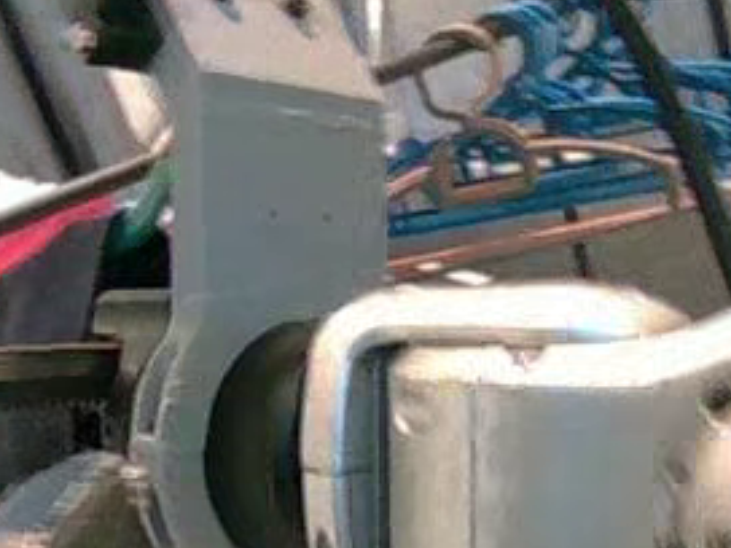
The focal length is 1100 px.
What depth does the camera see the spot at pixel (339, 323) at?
Its depth is about 17.5 cm.

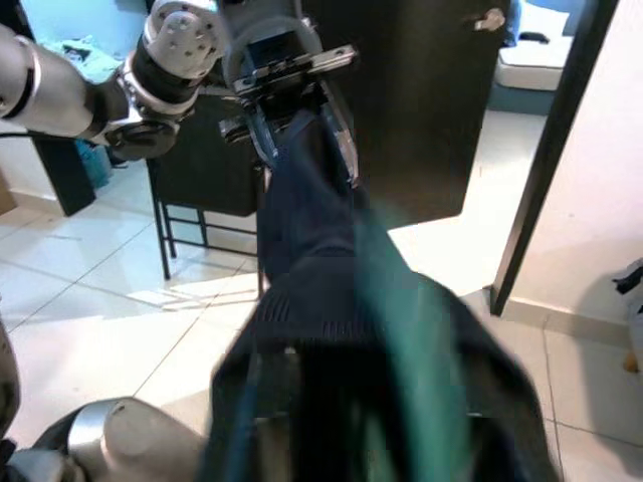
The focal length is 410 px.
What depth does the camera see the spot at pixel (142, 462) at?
Its depth is about 41.8 cm.

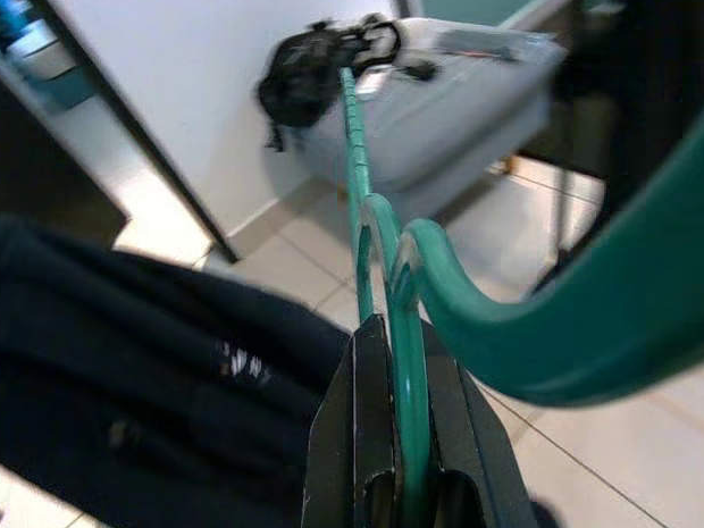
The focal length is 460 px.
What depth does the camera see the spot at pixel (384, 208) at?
Its depth is about 10.2 cm.

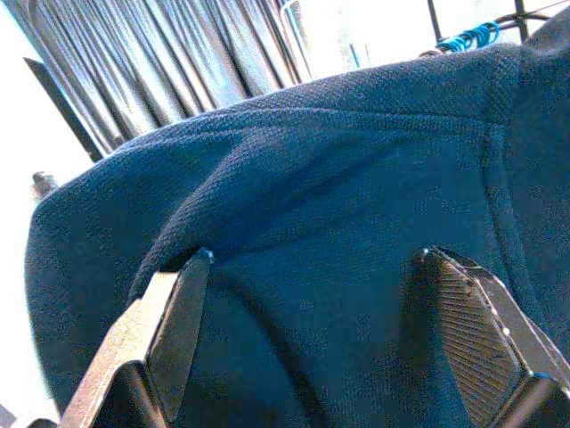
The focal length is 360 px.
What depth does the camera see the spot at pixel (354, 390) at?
Its depth is about 10.4 cm.

